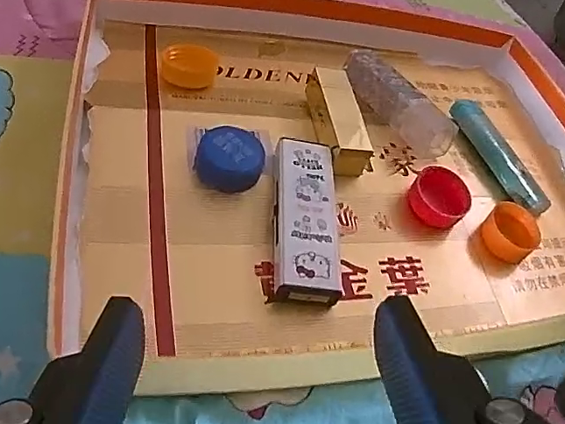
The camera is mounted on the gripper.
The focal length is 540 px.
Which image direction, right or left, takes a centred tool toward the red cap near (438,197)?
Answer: Right.
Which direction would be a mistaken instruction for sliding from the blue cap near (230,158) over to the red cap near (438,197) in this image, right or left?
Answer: Left.
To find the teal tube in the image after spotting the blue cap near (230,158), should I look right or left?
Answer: Right.
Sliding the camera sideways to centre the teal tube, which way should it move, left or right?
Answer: Right.
